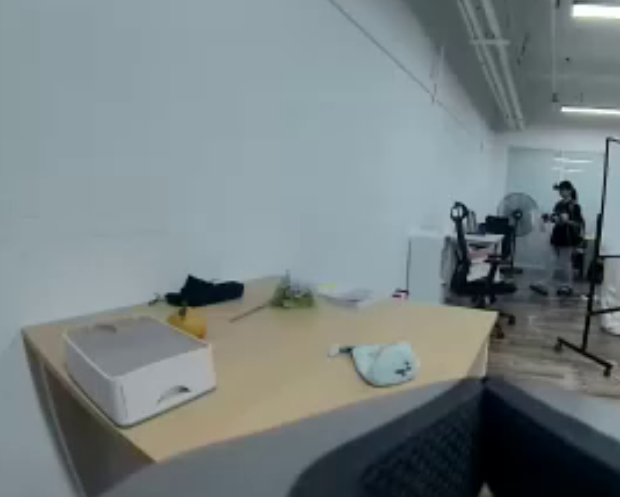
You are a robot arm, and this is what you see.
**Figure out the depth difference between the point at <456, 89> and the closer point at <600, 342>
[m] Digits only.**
1.20

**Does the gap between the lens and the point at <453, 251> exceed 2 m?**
yes

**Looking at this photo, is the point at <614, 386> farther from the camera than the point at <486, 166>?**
no

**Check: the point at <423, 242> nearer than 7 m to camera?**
yes

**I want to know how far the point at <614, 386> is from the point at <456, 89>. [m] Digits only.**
3.32

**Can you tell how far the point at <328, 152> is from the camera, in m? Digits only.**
1.89

